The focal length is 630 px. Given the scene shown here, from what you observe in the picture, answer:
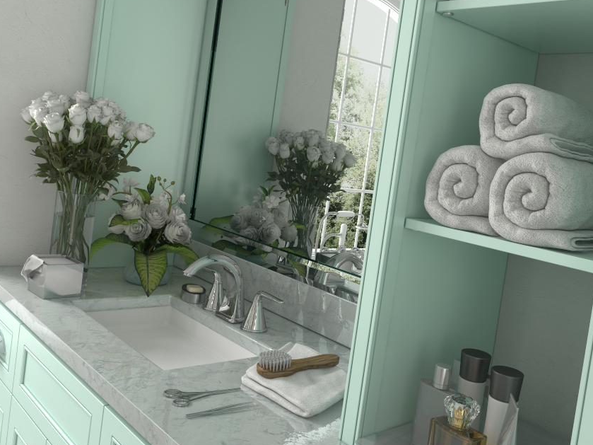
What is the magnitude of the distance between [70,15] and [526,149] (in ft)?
5.92

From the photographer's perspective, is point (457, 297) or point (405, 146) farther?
point (457, 297)

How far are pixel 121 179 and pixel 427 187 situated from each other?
156 cm

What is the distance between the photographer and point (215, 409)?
1317 millimetres

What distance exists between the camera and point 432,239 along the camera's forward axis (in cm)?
127

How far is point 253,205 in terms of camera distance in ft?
7.34

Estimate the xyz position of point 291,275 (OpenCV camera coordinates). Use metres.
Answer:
(-0.02, 0.17, 2.05)

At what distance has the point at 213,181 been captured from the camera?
2.44 m

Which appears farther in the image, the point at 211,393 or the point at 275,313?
the point at 275,313

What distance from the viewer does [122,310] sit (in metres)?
2.08

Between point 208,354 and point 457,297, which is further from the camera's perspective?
point 208,354

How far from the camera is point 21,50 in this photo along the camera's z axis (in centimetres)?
215

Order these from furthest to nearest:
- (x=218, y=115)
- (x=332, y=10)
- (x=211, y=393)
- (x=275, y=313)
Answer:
(x=218, y=115), (x=275, y=313), (x=332, y=10), (x=211, y=393)

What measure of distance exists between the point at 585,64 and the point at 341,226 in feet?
2.72

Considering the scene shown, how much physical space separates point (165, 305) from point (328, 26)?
1081 millimetres

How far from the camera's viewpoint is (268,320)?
203cm

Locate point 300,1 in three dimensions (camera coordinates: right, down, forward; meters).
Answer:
(0.01, -0.74, 2.06)

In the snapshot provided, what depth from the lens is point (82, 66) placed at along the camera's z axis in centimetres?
229

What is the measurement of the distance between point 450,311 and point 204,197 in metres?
1.36

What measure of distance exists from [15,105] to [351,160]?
120cm

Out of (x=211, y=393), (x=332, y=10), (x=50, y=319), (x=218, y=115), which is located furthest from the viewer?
(x=218, y=115)

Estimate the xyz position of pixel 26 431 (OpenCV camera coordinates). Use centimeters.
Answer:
(-74, 57, 179)

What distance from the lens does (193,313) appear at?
2.07m
